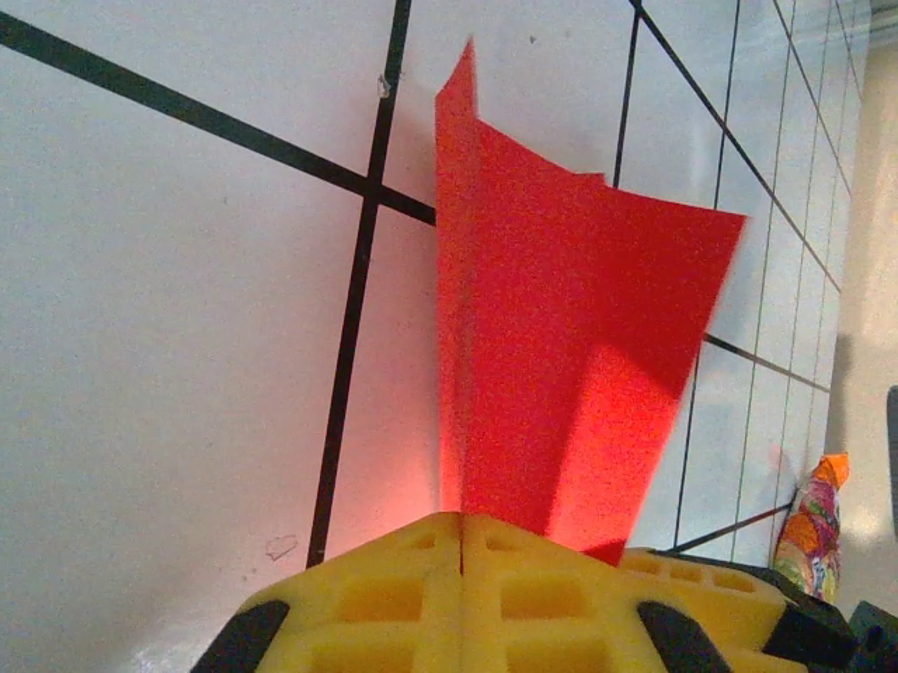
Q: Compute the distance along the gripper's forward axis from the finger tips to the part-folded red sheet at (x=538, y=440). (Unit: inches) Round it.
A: Estimated 2 in.
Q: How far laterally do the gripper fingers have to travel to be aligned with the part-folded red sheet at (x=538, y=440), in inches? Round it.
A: For the part-folded red sheet at (x=538, y=440): 1 in right.
